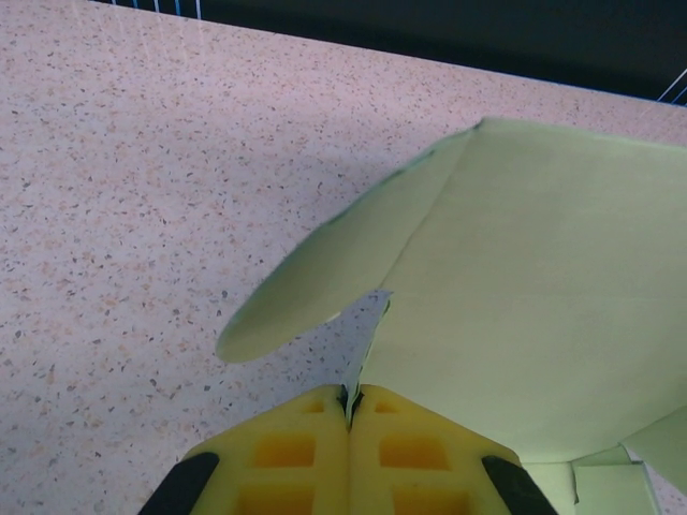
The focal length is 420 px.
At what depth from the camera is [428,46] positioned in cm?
42.0

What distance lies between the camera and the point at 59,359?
0.654ft

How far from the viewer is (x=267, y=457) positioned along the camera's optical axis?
7.0 cm

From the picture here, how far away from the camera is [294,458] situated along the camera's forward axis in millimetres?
71

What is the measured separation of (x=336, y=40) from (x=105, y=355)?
1.152ft

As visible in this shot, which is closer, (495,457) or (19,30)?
(495,457)

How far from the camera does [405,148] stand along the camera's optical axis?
0.327 meters

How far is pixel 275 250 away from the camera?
25.5 cm

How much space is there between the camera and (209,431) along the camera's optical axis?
0.195 m

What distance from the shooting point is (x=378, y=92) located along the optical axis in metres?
0.359

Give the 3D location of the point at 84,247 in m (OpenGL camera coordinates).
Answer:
(-0.145, 0.005, -0.233)

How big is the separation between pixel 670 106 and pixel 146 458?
0.569 meters

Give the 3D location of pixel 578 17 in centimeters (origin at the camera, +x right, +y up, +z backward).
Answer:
(22.4, 22.9, -39.5)

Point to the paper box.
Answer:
(537,300)

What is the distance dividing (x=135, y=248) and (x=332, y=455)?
8.42 inches

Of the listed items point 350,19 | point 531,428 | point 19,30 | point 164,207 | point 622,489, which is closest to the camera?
point 531,428

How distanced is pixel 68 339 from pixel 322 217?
0.514ft

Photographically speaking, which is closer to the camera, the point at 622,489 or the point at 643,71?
the point at 622,489
